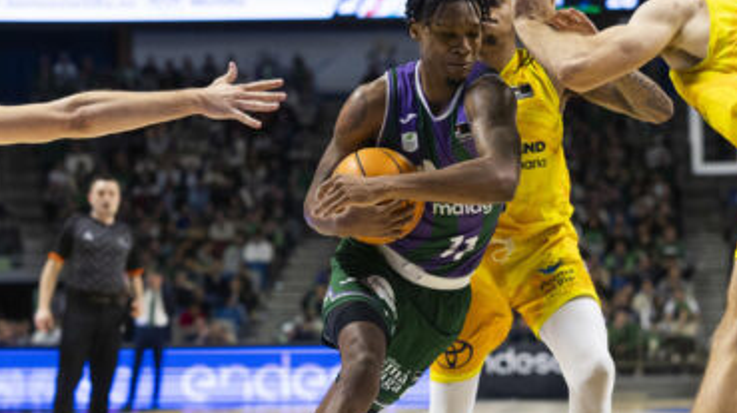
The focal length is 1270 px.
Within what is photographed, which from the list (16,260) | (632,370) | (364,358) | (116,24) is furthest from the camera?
(116,24)

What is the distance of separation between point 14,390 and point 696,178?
1411 cm

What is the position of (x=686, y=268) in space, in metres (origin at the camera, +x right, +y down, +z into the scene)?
(4.86, 0.95, 19.51)

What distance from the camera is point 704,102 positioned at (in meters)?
3.76

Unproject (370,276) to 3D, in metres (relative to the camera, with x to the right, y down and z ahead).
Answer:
(0.01, 0.22, 4.00)

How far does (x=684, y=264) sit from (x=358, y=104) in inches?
665

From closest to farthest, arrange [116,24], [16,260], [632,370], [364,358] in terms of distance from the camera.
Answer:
[364,358] → [632,370] → [16,260] → [116,24]

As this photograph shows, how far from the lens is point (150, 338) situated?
13383mm

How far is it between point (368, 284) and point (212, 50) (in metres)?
23.5

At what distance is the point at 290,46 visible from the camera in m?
26.8

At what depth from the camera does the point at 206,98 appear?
134 inches

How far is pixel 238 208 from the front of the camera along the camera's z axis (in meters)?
23.2

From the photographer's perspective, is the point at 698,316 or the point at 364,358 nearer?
the point at 364,358

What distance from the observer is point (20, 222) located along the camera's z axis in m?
24.0

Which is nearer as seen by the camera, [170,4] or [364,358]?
[364,358]

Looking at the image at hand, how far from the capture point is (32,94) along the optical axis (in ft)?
86.4

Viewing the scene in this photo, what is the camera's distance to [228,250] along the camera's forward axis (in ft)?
70.9

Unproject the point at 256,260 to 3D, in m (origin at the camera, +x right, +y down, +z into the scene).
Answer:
(-1.90, 0.91, 21.46)

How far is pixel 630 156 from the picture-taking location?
23992 mm

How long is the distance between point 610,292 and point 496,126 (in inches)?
605

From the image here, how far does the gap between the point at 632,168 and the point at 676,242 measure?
2.89 metres

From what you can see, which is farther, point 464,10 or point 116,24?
point 116,24

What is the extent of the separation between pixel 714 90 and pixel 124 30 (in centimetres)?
2476
